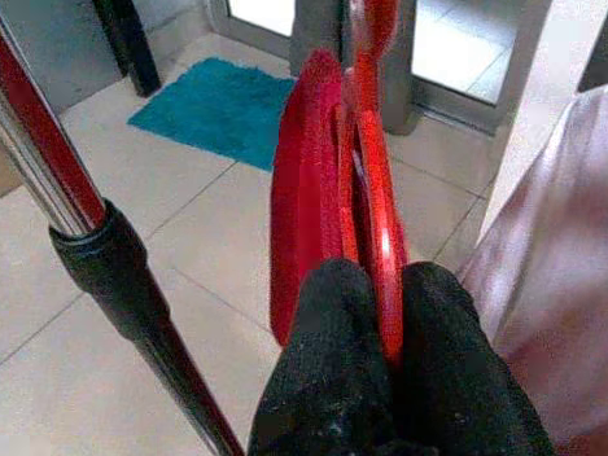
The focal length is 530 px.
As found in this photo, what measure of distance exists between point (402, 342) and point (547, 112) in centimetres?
63.8

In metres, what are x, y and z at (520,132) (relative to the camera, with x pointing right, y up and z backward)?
(0.282, 0.124, -0.666)

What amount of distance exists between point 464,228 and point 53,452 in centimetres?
82.6

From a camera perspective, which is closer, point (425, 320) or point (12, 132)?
point (425, 320)

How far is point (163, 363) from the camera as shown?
275 millimetres

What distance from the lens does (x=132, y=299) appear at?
0.752 ft

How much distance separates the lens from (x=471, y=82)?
117.8cm

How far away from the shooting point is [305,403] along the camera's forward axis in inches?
2.39

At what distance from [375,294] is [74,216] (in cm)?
14.5

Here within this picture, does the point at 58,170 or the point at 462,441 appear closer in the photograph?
the point at 462,441

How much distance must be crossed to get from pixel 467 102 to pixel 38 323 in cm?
100.4

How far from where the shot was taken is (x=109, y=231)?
204 millimetres

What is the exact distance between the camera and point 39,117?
160 mm

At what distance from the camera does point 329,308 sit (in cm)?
7.1

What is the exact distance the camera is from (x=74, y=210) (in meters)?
0.188

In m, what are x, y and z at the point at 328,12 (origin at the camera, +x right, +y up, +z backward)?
(0.048, 0.407, -0.997)

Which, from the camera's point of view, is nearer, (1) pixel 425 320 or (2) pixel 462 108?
(1) pixel 425 320

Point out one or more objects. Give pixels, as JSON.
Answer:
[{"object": "red hanger", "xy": [375, 132]}]
